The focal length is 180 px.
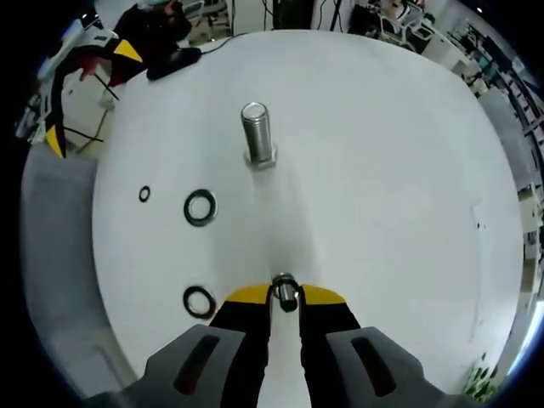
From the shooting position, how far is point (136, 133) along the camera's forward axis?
0.587 feet

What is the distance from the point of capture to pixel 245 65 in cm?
20.3

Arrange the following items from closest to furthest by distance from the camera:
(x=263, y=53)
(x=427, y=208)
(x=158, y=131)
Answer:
(x=427, y=208) < (x=158, y=131) < (x=263, y=53)

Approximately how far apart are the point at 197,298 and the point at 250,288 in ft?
0.267

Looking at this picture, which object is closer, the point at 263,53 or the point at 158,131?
the point at 158,131

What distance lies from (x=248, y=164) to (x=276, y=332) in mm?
156

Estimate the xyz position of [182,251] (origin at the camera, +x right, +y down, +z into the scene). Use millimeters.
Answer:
(-88, 40, 147)

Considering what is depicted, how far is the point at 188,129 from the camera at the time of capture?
176 mm

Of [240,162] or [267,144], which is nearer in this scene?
[267,144]

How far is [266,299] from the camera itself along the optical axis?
83mm

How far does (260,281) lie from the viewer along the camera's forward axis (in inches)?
5.61

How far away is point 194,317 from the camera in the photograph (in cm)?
13.3

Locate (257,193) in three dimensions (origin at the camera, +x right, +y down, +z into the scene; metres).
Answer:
(-0.017, -0.013, 0.159)

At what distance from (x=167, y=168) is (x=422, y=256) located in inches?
11.46

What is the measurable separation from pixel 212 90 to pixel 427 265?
33.8 centimetres

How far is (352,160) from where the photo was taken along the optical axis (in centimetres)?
16.8

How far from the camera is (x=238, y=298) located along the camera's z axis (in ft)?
0.265
